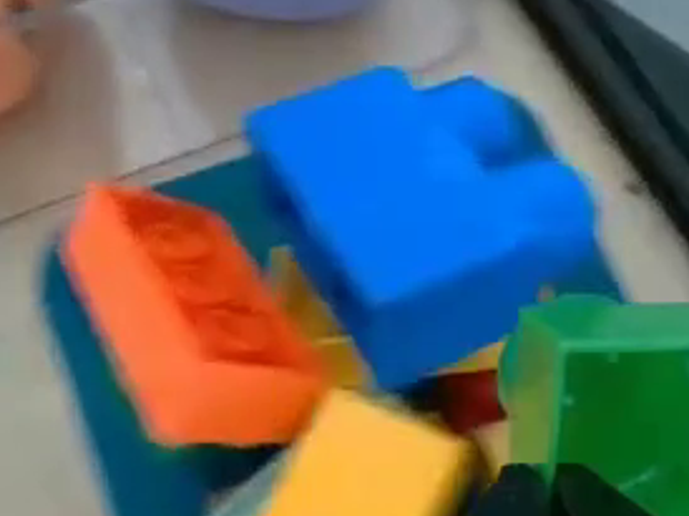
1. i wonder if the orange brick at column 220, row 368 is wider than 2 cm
Yes.
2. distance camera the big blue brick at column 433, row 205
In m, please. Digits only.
0.165
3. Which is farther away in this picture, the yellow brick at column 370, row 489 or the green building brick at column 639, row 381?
yellow brick
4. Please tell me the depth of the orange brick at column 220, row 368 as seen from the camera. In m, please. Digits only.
0.162
